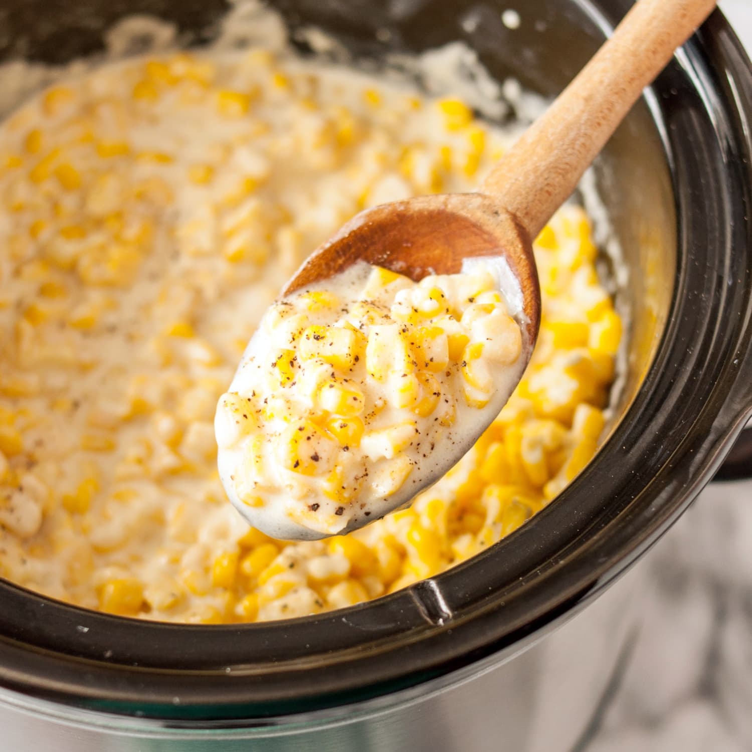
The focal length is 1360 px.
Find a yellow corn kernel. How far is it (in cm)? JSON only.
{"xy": [332, 345], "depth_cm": 20.8}
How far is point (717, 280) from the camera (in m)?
0.214
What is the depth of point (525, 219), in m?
0.224
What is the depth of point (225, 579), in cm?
24.7
